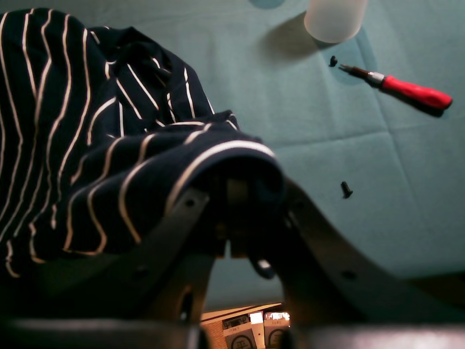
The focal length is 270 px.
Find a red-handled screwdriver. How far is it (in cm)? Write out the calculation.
Position in the image: (414, 92)
Endpoints: (343, 64), (450, 104)
Span in the image = sqrt((450 - 343)**2 + (104 - 64)**2) = 114 px
Physical span ~ 14.2 cm
Depth = focal length * physical span / span in the image = 270 * 14.2 / 114 = 33.6 cm
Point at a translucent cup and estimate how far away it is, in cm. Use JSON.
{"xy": [334, 19], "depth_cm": 36.3}
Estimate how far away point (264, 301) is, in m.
0.275
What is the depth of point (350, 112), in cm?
34.6
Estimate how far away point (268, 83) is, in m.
0.367
